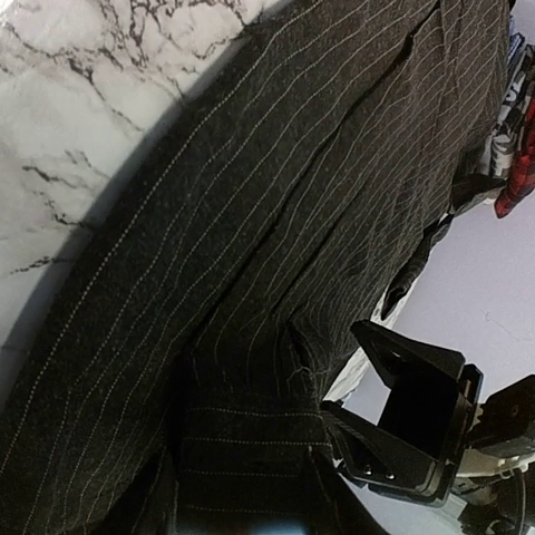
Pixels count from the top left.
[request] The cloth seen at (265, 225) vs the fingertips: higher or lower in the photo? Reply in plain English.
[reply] In the photo, the cloth seen at (265, 225) appears higher than the fingertips.
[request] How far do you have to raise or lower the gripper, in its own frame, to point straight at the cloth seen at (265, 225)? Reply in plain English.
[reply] In the gripper's own frame, the vertical correction needed to align with the cloth seen at (265, 225) is 48 mm up.
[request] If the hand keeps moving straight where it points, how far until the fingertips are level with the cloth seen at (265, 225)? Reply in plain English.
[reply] In the gripper's forward direction, the gap from the tips to the cloth seen at (265, 225) measures 64 mm.
